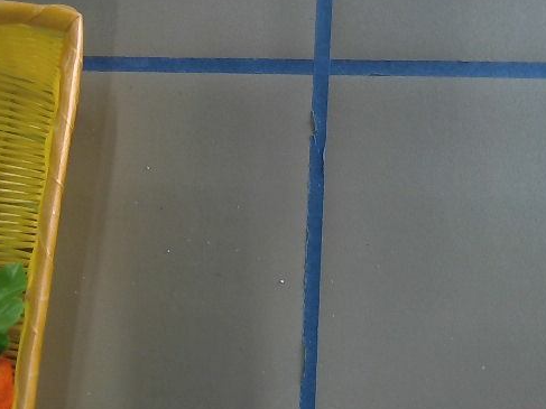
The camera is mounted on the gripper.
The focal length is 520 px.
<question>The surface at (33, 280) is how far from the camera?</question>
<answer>~28.7 centimeters</answer>
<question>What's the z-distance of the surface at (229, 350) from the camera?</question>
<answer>~34.5 centimeters</answer>
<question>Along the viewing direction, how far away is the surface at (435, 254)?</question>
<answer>~33.6 centimeters</answer>
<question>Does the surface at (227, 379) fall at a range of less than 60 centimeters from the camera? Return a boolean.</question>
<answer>true</answer>
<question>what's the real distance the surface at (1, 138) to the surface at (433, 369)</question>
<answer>~32.1 centimeters</answer>
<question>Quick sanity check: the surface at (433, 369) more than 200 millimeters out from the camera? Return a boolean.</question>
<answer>true</answer>
